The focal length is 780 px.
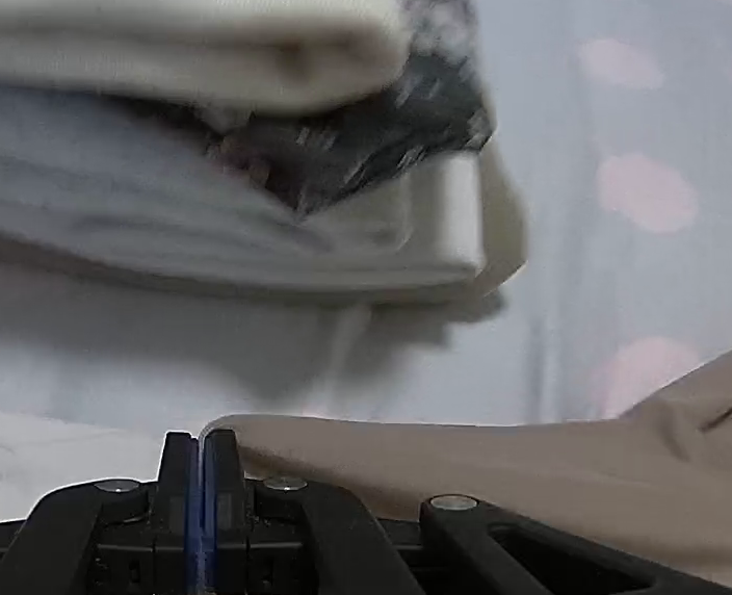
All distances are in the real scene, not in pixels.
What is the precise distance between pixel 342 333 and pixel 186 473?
0.228 m

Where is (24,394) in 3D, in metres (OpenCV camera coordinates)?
(-0.138, 0.041, 0.294)

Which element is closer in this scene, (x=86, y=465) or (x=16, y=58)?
(x=16, y=58)

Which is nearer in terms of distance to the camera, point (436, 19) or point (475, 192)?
point (436, 19)

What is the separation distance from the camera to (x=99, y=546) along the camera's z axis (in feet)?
0.298

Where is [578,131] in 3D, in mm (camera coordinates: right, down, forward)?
(138, -103, 475)

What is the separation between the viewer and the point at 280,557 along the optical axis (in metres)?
0.099

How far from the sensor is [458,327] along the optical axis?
35.6 cm

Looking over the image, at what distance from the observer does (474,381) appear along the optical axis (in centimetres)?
33.9

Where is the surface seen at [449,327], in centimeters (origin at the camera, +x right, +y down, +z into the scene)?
(3.9, 1.4, 35.5)

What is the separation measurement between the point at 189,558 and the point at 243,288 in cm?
24.1

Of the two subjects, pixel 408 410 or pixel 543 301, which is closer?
pixel 408 410

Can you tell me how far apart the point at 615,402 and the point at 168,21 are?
0.847 feet

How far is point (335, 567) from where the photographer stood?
0.269 ft

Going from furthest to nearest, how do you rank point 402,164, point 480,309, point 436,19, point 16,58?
point 480,309
point 436,19
point 402,164
point 16,58

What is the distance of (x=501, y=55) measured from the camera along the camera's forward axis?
1.693ft

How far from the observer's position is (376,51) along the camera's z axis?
0.694ft

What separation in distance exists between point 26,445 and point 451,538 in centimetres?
21.2

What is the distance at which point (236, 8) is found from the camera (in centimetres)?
19.6

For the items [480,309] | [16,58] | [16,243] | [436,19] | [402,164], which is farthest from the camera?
[480,309]

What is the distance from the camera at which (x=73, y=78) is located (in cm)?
20.8

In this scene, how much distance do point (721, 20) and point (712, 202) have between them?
29.0 centimetres

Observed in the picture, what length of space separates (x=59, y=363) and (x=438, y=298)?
0.167 m
